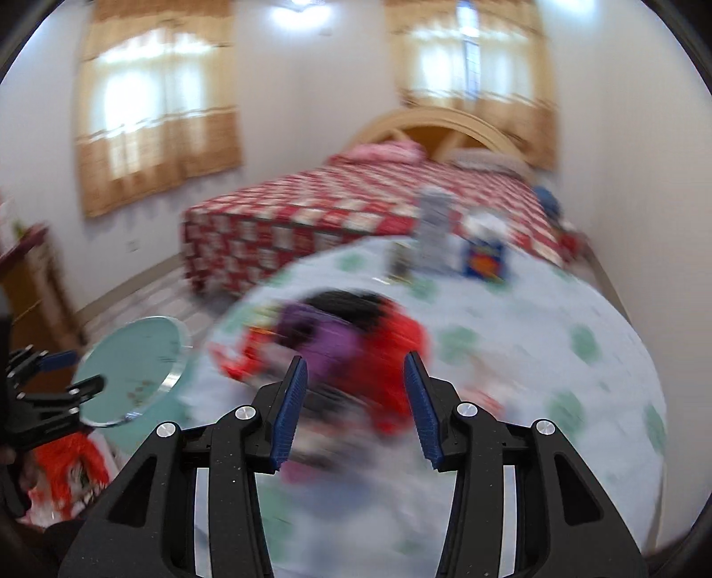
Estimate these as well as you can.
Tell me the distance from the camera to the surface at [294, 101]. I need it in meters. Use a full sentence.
Measured from the camera, the surface at [294, 101] is 2.51 meters away.

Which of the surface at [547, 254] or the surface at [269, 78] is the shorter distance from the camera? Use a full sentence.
The surface at [547, 254] and the surface at [269, 78] differ in depth, and the closer of them is the surface at [547, 254].

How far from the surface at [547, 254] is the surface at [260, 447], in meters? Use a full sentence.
The distance of the surface at [260, 447] from the surface at [547, 254] is about 0.73 meters.

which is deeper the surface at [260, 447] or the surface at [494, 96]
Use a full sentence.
As for the surface at [260, 447] and the surface at [494, 96], the farther away is the surface at [494, 96].

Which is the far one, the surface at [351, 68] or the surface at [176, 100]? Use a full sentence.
Between the surface at [351, 68] and the surface at [176, 100], the one lying at greater depth is the surface at [351, 68].

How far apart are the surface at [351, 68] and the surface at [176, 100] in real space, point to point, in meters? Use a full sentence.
In the real scene, the surface at [351, 68] and the surface at [176, 100] are separated by 1.78 meters, point to point.

